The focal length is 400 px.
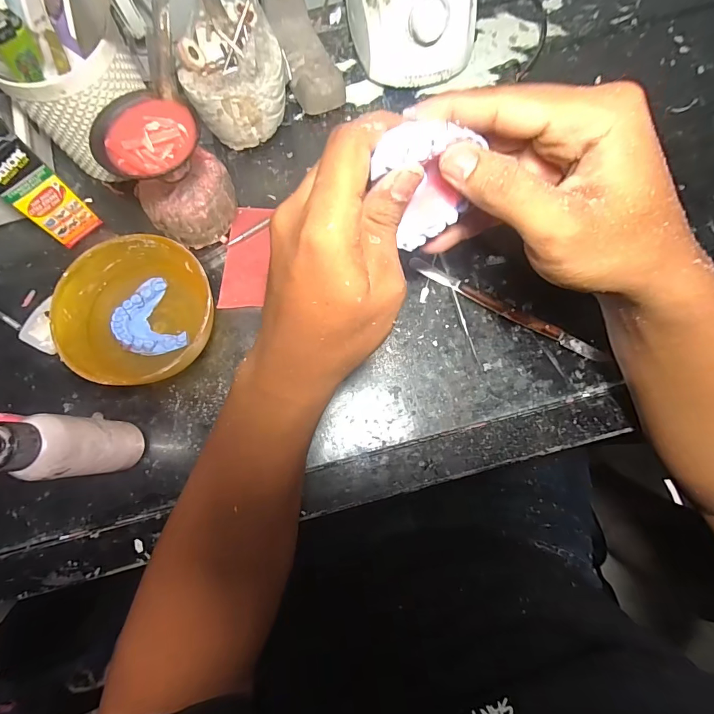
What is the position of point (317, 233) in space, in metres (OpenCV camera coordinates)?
(-0.018, -0.054, 0.172)

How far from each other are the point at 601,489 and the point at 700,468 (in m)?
0.60

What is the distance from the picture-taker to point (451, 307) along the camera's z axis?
0.34 meters

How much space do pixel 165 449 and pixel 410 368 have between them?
0.681 feet

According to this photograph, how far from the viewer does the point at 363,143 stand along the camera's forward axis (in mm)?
177

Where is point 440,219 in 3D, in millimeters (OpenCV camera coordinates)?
(45, -76, 222)

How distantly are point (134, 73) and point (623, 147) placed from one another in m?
0.34

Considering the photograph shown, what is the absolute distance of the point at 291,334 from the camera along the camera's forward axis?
0.20 meters

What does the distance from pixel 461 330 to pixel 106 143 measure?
0.29 meters

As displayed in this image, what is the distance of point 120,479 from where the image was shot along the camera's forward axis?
296mm

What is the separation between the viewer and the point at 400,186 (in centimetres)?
19.3

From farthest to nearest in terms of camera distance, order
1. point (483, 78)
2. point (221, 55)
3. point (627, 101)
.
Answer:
point (483, 78) → point (221, 55) → point (627, 101)

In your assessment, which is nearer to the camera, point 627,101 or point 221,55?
point 627,101

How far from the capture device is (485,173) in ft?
0.62

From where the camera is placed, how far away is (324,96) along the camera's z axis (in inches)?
14.49

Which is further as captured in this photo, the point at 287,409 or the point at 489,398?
the point at 489,398

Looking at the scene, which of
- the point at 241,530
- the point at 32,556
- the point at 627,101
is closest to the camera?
the point at 627,101

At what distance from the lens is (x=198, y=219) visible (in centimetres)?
31.2

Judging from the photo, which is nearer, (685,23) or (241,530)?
(241,530)

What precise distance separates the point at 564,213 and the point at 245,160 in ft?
1.00

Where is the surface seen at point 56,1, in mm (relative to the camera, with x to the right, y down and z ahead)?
(-186, -219, 231)

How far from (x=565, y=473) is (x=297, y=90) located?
50.6 cm

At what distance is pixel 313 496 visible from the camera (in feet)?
1.00
